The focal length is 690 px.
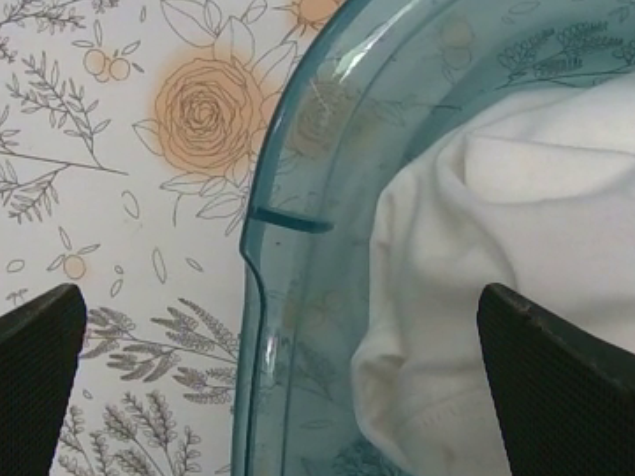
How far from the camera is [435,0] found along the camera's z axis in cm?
14.3

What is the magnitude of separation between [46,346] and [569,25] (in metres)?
0.18

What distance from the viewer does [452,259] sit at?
16.4 cm

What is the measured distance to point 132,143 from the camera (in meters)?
0.25

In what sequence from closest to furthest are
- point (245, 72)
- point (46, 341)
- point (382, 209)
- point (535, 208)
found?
point (46, 341) → point (535, 208) → point (382, 209) → point (245, 72)

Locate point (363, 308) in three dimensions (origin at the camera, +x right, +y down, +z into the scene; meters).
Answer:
(0.013, 0.020, 0.201)

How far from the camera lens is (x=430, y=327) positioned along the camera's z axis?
0.578 ft

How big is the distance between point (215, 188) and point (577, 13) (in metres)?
0.13

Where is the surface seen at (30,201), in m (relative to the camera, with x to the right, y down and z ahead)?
(-0.110, -0.014, 0.259)

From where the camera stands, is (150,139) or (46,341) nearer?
(46,341)

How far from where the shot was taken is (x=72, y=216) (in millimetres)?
255

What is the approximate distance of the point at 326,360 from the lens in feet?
0.67

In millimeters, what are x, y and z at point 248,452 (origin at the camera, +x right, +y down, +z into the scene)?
(-16, 49, 159)

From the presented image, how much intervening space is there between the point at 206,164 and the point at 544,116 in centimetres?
11.8

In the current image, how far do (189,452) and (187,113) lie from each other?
4.85 inches

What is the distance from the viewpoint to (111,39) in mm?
247

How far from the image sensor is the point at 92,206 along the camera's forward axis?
25.3 centimetres

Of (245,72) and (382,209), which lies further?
(245,72)

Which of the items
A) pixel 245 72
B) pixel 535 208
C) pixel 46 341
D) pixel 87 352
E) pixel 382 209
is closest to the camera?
pixel 46 341

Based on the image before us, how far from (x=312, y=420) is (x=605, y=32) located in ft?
0.52

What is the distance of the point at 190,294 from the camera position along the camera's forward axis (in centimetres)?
24.8

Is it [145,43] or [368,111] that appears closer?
[368,111]

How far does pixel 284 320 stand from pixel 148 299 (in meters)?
0.11
